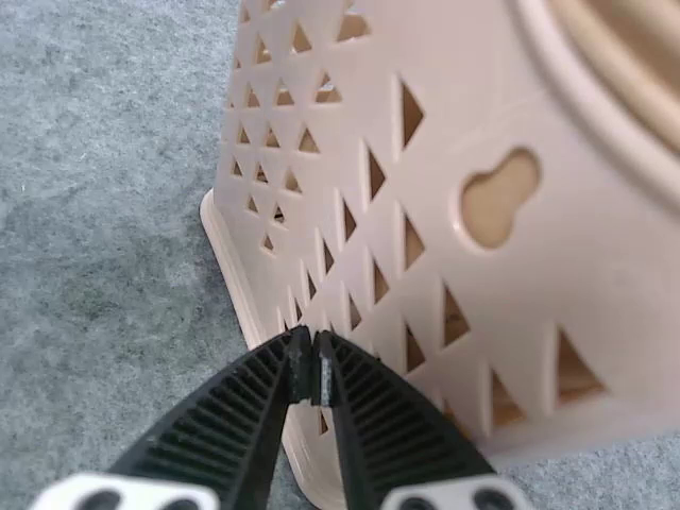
What's the distance to the point at <335, 49> from the camera position? I need it in centimetres. Answer: 10.2 cm.
From the camera's point of view, is the point at <117, 171> or the point at <462, 298> farther away? Answer: The point at <117, 171>.
Find the depth of the point at <540, 147>. I need it in centimetres. Answer: 6.9 cm.
Quick sanity check: the point at <529, 150> more than 10 cm out from the camera? Answer: No.
Please verify whether the lens is less than 35 cm from the point at <199, 216>. Answer: Yes.
Need depth of the point at <549, 441> from the camera. I need it in centimetres. Answer: 8.0 cm.
In three-dimensional space, how far apart are the point at <462, 298> and the point at <529, 150>? I need it in centimetres. Answer: 2.8 cm.
Say how far the point at <117, 171> is from the point at <199, 216>. I need it in centimetres. Answer: 4.1 cm.
